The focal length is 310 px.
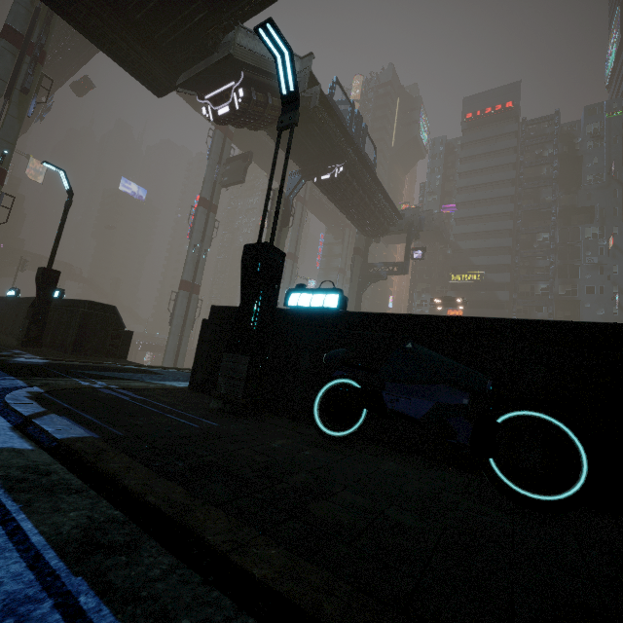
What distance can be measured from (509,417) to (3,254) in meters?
112

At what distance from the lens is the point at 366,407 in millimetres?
3973

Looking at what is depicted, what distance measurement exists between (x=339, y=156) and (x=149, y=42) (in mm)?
13996

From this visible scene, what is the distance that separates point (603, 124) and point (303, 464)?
7286cm

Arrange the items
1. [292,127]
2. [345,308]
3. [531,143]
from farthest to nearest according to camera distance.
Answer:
[531,143] > [292,127] > [345,308]

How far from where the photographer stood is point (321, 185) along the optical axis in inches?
1049

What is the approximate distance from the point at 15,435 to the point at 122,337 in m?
10.4

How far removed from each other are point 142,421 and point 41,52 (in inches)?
1201

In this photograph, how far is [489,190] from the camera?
5375 centimetres

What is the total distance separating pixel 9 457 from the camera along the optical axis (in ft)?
7.70

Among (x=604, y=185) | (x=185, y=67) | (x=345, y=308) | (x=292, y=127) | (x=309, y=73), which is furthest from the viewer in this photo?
(x=604, y=185)

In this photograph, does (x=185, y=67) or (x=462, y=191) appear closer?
(x=185, y=67)

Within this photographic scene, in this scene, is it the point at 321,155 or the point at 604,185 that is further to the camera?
the point at 604,185

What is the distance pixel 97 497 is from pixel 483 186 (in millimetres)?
65580

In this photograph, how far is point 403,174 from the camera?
260 feet

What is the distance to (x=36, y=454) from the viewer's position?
2537mm

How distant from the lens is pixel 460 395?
361 cm

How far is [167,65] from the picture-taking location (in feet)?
49.5

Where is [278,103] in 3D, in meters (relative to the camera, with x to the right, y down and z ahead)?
(-1.93, -12.32, 18.47)

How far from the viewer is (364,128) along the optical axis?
25.9 meters

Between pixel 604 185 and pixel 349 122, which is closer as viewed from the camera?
pixel 349 122

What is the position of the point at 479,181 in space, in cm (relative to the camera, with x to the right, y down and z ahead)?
(2961, -2292, 5494)

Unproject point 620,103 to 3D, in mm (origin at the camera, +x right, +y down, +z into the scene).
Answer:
(48493, -32609, 48875)
